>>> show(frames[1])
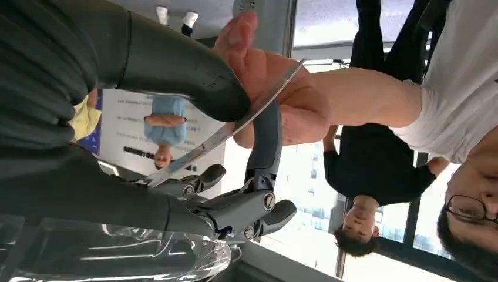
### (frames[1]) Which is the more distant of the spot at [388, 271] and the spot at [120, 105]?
The spot at [120, 105].

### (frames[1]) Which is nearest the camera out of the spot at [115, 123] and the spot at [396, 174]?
The spot at [396, 174].

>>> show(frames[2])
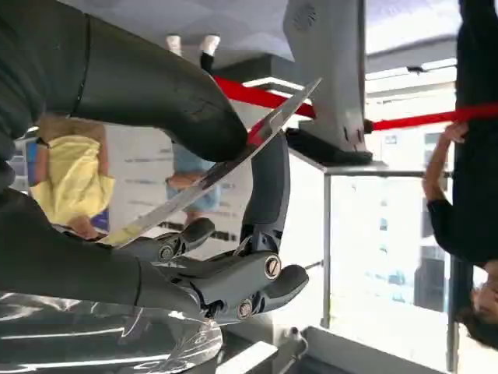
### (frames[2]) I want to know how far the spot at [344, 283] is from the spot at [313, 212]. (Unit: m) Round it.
0.9 metres.

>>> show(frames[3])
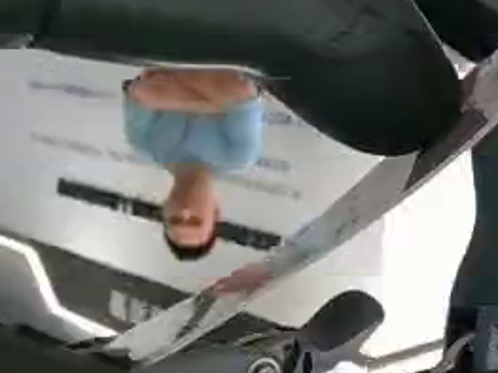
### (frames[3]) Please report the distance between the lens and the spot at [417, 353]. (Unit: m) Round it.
3.5 metres.

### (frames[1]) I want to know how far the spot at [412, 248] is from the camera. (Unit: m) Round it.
2.9 metres.

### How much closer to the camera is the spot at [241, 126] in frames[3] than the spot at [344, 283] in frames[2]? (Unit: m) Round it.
1.1 metres.

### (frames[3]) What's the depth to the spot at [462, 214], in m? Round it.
3.6 metres.

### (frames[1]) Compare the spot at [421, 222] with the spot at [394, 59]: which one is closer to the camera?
The spot at [394, 59].

